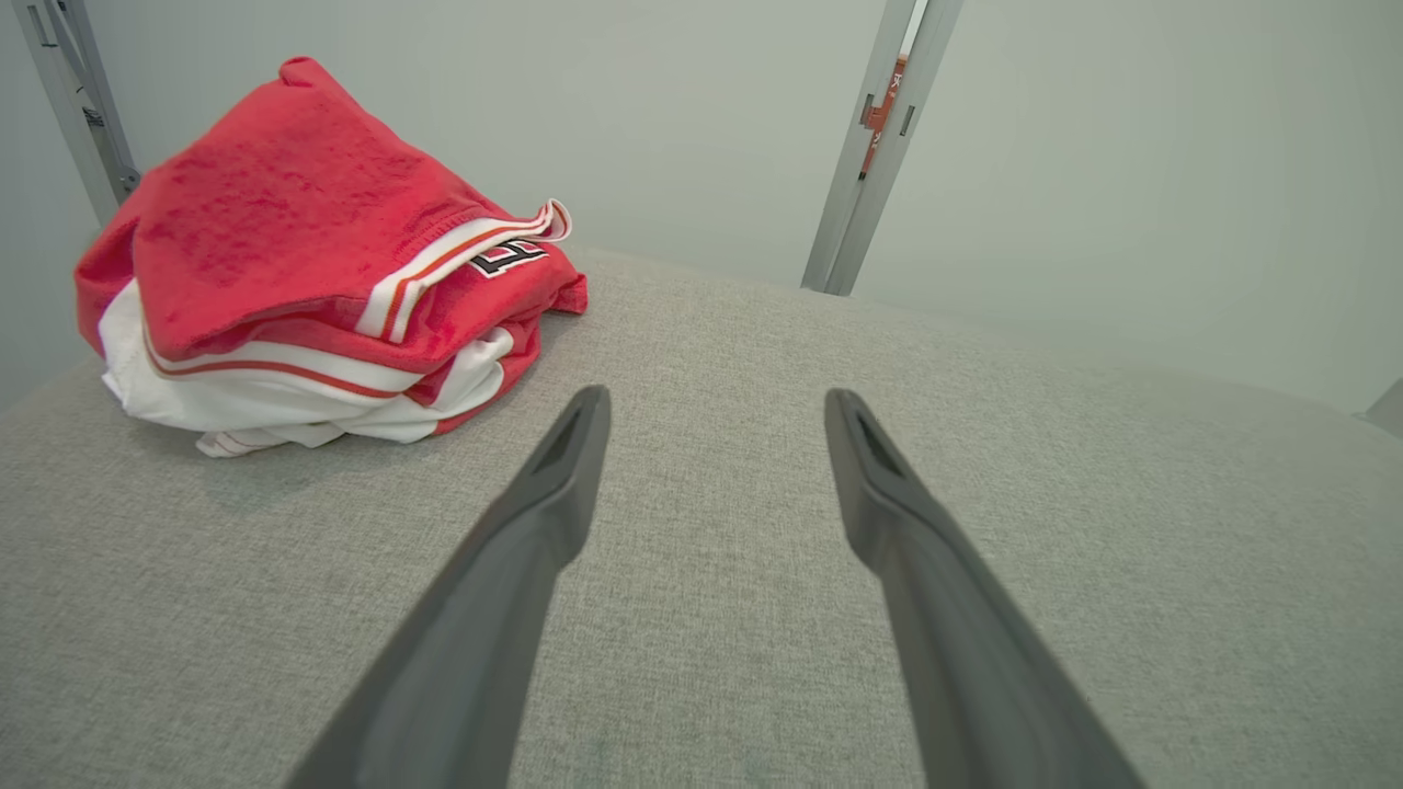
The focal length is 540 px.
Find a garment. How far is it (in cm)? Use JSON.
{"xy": [319, 292], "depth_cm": 19.5}
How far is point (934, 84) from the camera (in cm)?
63.1
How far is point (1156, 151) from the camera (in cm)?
65.4
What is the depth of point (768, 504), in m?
0.244
